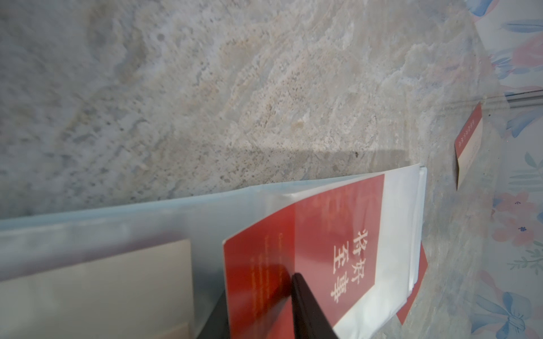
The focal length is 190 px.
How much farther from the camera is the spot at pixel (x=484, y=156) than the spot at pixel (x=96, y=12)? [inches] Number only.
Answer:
13.7
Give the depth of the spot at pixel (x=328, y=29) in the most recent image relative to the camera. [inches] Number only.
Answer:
5.0
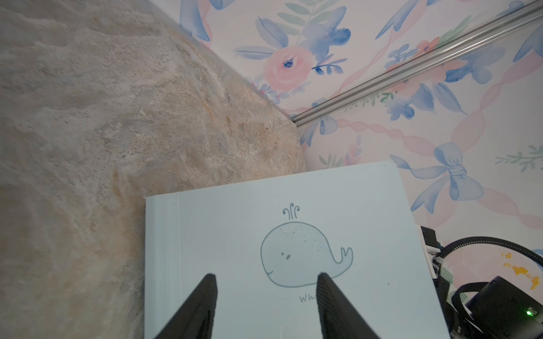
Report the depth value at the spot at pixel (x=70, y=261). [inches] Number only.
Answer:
5.0
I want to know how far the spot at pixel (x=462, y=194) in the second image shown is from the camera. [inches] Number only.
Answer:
18.6
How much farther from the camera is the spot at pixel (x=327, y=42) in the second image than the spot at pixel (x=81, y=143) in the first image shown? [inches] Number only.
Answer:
13.6
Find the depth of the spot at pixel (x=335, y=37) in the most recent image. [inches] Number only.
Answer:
15.9
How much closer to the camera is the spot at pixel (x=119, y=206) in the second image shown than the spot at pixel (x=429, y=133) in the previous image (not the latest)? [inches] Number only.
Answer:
3.0
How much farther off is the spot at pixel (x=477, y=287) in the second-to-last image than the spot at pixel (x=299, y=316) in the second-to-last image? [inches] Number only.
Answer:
18.6
